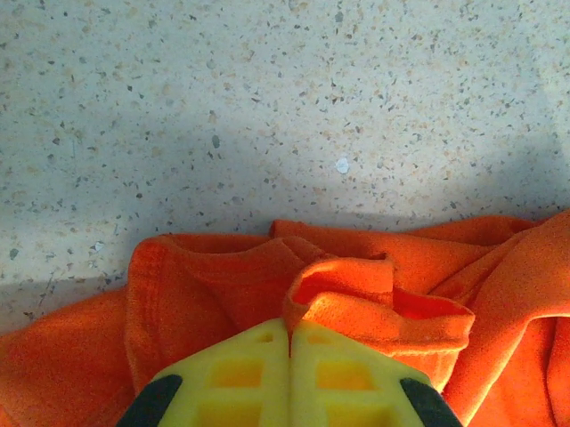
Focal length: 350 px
Prompt: Are the camera and the spot at pixel 525,215 less than 9.2 centimeters apart? (yes/no)
Response: No.

Prompt: i need the depth for the spot at pixel 121,165
Use a full sentence.
Response: The estimated depth of the spot at pixel 121,165 from the camera is 15 centimeters.

Prompt: From this vantage point, how far off is the spot at pixel 438,288? Use a full sentence.
Response: Measured from the camera, the spot at pixel 438,288 is 17 centimeters away.

Prompt: Tell me how far into the scene the spot at pixel 304,134 sits, measured from the camera. Use a full sentence.
Response: The picture puts the spot at pixel 304,134 at a depth of 17 centimeters.

Prompt: Distance of the spot at pixel 360,116 from the lens? Use a full sentence.
Response: Along the camera's viewing axis, the spot at pixel 360,116 is 18 centimeters out.

Prompt: How far away from the viewer does the spot at pixel 72,132 sit? Use a full sentence.
Response: Relative to the camera, the spot at pixel 72,132 sits at a depth of 14 centimeters.

